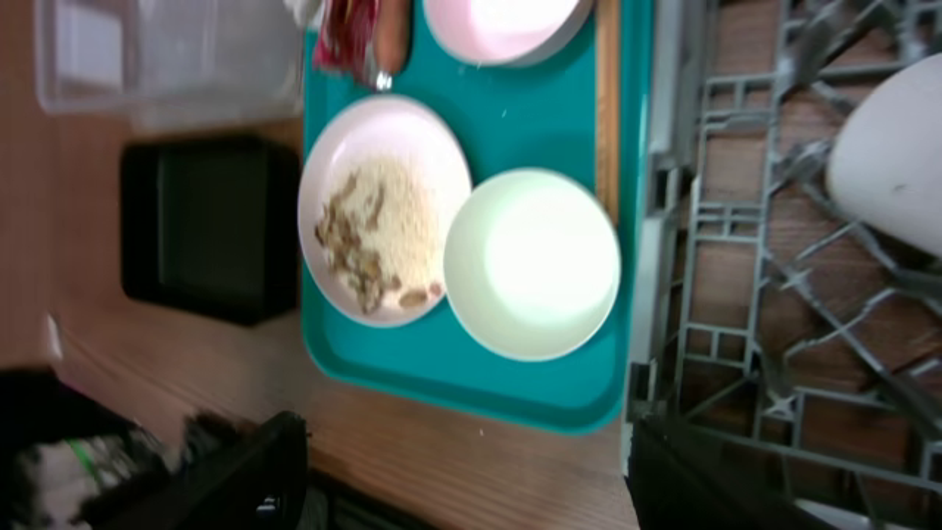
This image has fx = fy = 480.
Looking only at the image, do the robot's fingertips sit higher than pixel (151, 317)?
No
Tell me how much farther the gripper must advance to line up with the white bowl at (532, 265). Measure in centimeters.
23.4 centimeters
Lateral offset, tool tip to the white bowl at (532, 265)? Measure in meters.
Right 0.044 meters
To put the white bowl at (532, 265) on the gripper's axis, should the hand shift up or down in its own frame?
Down
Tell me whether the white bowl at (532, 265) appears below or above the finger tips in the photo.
Above
